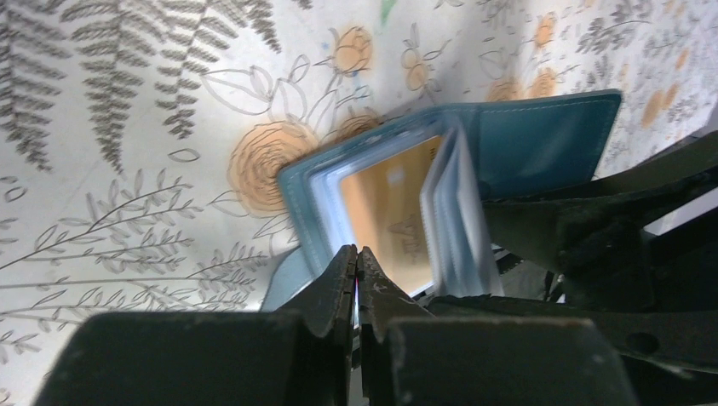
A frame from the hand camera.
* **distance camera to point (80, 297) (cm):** 12.4
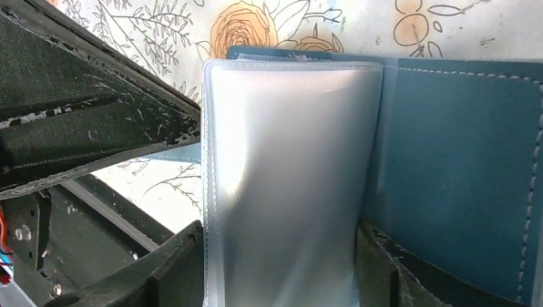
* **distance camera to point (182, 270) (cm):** 10.7
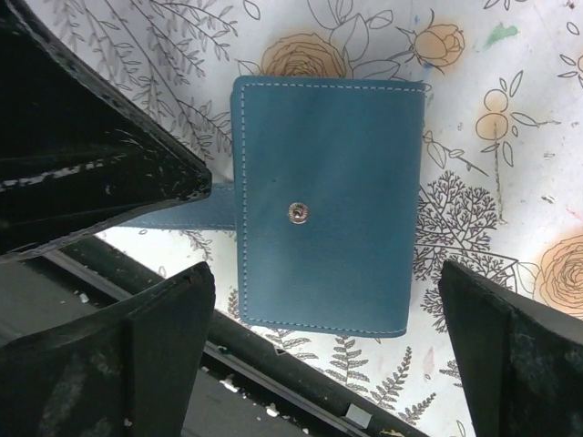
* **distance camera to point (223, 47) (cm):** 16.9
